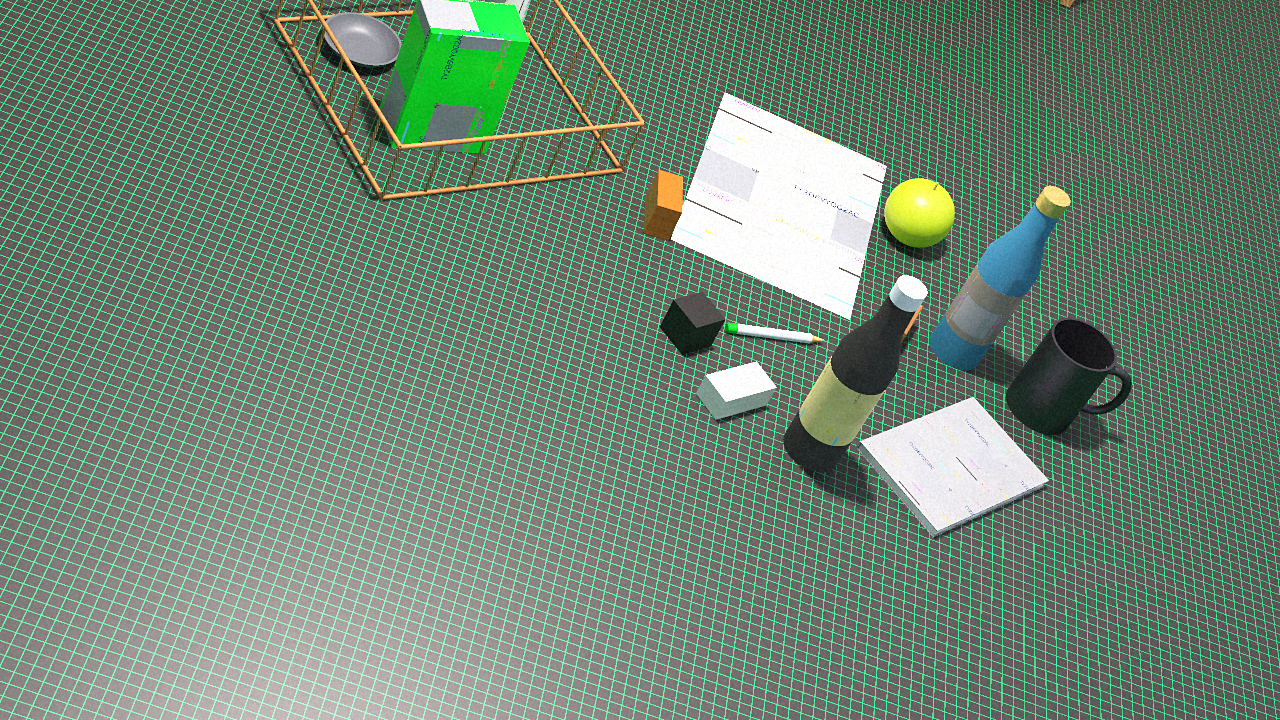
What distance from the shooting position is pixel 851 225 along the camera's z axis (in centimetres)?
226.6

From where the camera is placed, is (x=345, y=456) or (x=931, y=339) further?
(x=931, y=339)

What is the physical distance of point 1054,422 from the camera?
2120mm

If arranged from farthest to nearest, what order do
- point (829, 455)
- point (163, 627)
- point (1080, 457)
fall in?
point (1080, 457)
point (829, 455)
point (163, 627)

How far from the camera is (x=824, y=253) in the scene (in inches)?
87.11

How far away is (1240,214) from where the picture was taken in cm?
257.8

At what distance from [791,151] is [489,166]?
396mm

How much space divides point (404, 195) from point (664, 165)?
0.332 m

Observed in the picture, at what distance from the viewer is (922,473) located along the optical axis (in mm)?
2005

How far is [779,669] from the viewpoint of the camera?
5.830ft

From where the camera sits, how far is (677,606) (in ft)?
5.858

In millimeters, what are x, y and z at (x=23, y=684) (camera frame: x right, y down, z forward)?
(-461, 243, 1504)

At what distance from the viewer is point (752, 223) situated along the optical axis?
7.231ft

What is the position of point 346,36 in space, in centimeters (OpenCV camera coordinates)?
(-31.7, -34.9, 217.1)

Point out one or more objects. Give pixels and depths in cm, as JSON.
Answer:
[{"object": "bowl", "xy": [363, 39], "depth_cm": 217.8}, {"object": "book", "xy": [952, 465], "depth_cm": 202.9}]

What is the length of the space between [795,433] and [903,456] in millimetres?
127

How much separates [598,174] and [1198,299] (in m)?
0.767

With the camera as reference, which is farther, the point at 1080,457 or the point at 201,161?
the point at 1080,457
